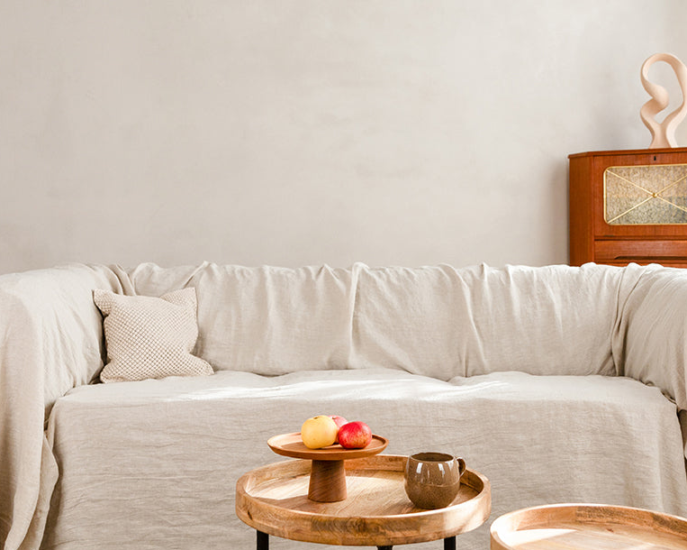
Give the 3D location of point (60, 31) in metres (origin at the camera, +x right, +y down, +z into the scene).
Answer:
(-1.14, -0.98, 3.45)

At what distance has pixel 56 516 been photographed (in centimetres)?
236

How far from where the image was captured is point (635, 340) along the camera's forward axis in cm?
264

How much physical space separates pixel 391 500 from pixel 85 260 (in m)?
2.18

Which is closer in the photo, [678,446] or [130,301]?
[678,446]

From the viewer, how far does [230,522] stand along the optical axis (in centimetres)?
231

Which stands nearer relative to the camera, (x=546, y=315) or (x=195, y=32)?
(x=546, y=315)

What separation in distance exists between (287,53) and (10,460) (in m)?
2.00

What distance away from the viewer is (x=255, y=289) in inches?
119

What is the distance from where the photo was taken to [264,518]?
5.39 ft

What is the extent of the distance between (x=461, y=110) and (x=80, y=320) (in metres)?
1.90

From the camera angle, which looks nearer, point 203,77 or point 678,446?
point 678,446

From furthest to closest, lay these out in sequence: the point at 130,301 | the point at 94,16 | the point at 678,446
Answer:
1. the point at 94,16
2. the point at 130,301
3. the point at 678,446

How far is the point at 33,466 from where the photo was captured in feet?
7.47

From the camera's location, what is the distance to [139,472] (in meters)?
2.31

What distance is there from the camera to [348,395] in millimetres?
2394

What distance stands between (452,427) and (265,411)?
1.61 ft

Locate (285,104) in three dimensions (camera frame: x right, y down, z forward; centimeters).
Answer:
(-24, -72, 362)

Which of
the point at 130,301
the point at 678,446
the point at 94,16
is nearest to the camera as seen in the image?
the point at 678,446

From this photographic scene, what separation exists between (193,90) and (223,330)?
113 centimetres

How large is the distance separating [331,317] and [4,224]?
1.44 metres

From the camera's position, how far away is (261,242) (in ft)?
11.9

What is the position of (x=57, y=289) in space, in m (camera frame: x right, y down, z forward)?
(-0.83, 0.04, 2.58)
